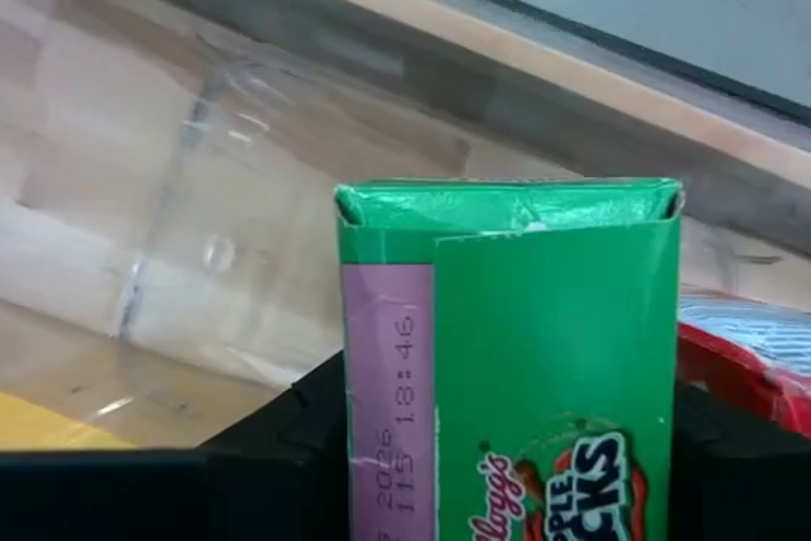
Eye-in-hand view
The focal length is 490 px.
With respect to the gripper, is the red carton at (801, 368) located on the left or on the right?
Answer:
right
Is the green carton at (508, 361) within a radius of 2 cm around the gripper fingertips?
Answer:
no
